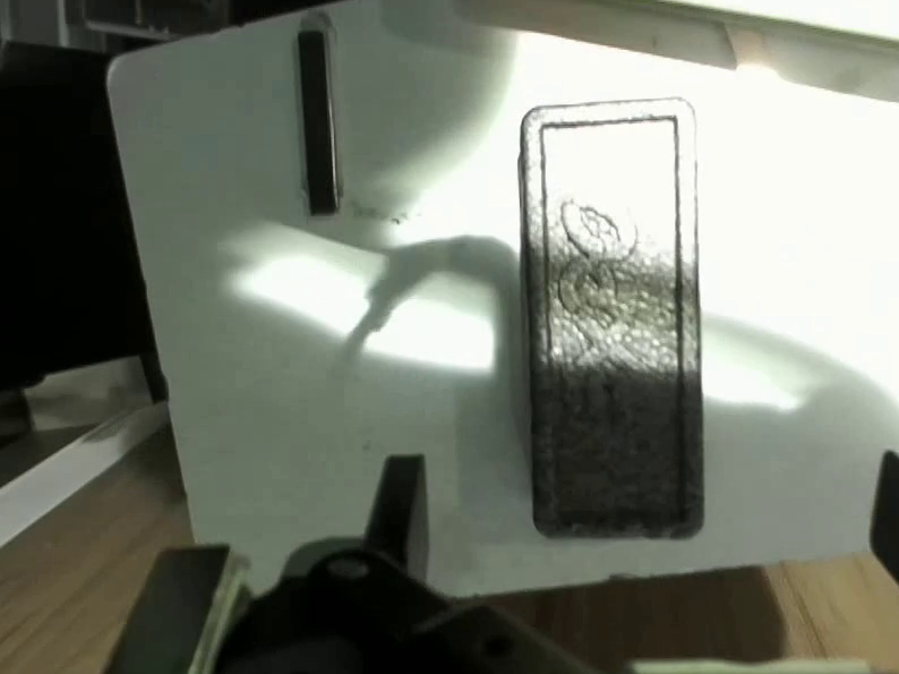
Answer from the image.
dist the black oblong block located at <615, 331> to the thin dark strip located at <320, 120>?
about 12.1 cm
For my lab report, what is the width of the black oblong block located at <615, 331>?
about 5.2 cm
How far away does the black oblong block located at <615, 331> sit from the point where this was shot?
about 25.2 cm
What does the black oblong block located at <615, 331> measure lengthwise?
about 13.1 cm
